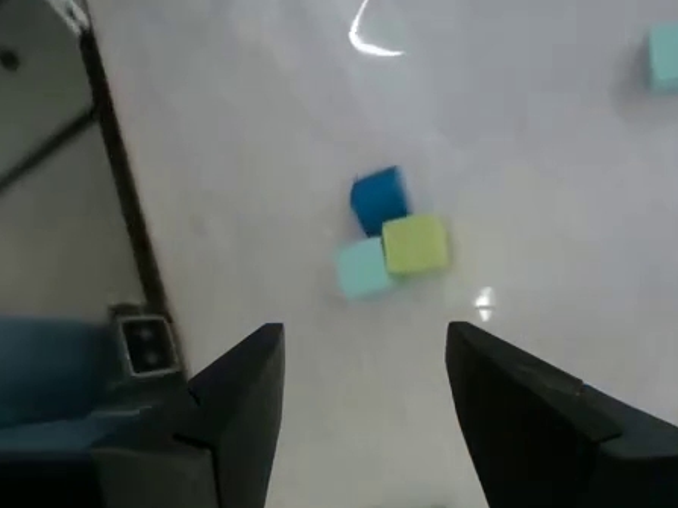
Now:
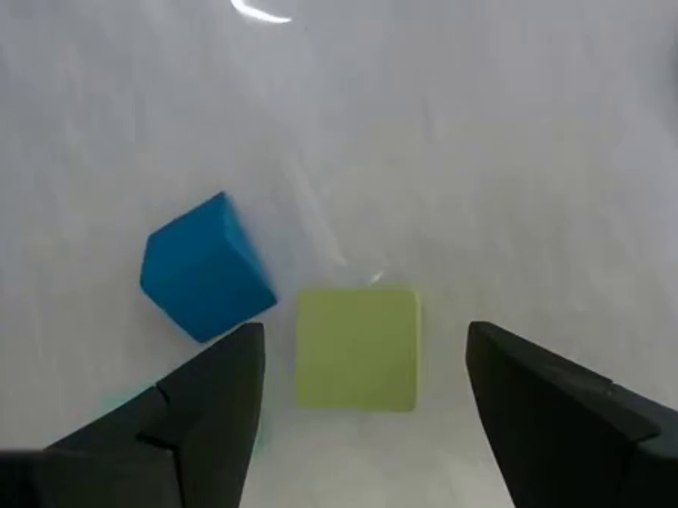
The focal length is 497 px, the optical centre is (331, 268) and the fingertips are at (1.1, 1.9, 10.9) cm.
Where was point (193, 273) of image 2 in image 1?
[377, 201]
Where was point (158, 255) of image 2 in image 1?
[359, 193]
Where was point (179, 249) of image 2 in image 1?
[370, 190]
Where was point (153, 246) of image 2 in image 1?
[355, 190]
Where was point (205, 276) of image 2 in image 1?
[383, 203]
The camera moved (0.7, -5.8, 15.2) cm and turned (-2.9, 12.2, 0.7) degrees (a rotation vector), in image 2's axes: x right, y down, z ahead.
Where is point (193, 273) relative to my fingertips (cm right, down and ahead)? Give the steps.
Match in image 1: (377, 201)
Lens distortion: small
With the camera's turn undone = (377, 201) rotated by (2.9, -12.2, -0.7) degrees = (270, 175)
Shift in y = 175 - 273 = -98 px
Pixels from centre = 175 - 268 = -93 px
Depth = (focal length * move down - pixels from centre * move ahead) / shift = (497 * (-5.8) - (-93) * 15.2) / (-98) = (-2882.6 - (-1413.6)) / (-98) = -1469 / (-98) = 15.0 cm
Right of the camera = (x - centre x) * depth / focal length = (193 - 331) * 15.0 / 497 = -4.2 cm
Down from the camera = (y - centre y) * depth / focal length = (273 - 268) * 15.0 / 497 = 0.2 cm
Offset = (right, down, depth) - fingertips = (-4.2, 0.2, 15.0) - (1.1, 1.9, 10.9) = (-5.3, -1.7, 4.1) cm
Would the fingertips close on that exact spot? no
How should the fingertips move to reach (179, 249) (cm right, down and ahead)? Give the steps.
Match in image 1: (370, 190)
Lens distortion: small
With the camera's turn undone = (370, 190) rotated by (2.9, -12.2, -0.7) degrees = (262, 164)
Shift in y = 164 - 249 = -85 px
Pixels from centre = 164 - 268 = -104 px
Depth = (focal length * move down - pixels from centre * move ahead) / shift = (497 * (-5.8) - (-104) * 15.2) / (-85) = (-2882.6 - (-1580.8)) / (-85) = -1301.8 / (-85) = 15.3 cm
Right of the camera = (x - centre x) * depth / focal length = (179 - 331) * 15.3 / 497 = -4.7 cm
Down from the camera = (y - centre y) * depth / focal length = (249 - 268) * 15.3 / 497 = -0.6 cm
Offset = (right, down, depth) - fingertips = (-4.7, -0.6, 15.3) - (1.1, 1.9, 10.9) = (-5.8, -2.5, 4.4) cm
Would the fingertips close on that exact spot? no
